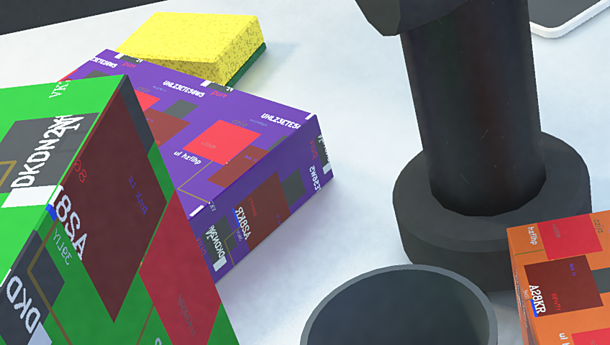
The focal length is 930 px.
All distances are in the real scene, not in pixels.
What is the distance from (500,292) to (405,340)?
90mm

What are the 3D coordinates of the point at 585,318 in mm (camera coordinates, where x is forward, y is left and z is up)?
(352, -106, -55)

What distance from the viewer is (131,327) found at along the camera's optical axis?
31.0 cm

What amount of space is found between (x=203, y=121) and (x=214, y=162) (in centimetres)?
4.7

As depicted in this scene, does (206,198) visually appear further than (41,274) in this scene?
Yes

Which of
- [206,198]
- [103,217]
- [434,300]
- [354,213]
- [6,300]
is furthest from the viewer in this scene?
[354,213]

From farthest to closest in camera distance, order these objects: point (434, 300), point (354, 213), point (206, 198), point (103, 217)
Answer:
point (354, 213)
point (206, 198)
point (434, 300)
point (103, 217)

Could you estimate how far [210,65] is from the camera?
67.6 centimetres

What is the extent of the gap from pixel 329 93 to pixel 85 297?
0.395 meters

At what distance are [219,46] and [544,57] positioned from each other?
0.232m

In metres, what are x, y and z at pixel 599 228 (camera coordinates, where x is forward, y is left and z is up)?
(0.388, -0.122, -0.023)

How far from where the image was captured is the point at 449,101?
428 millimetres

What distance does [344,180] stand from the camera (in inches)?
22.63

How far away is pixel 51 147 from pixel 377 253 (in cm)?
25.9

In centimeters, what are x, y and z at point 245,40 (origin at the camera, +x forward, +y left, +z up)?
(70.2, 4.5, 9.9)

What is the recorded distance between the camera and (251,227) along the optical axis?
536 millimetres

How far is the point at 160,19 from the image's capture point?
0.745m

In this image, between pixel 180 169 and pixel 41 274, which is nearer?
pixel 41 274

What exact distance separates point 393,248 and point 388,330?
12.1 cm

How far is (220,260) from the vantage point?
0.525 meters

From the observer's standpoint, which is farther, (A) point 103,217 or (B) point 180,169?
(B) point 180,169

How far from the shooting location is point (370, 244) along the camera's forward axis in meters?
0.523

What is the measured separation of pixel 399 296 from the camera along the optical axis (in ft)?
1.281
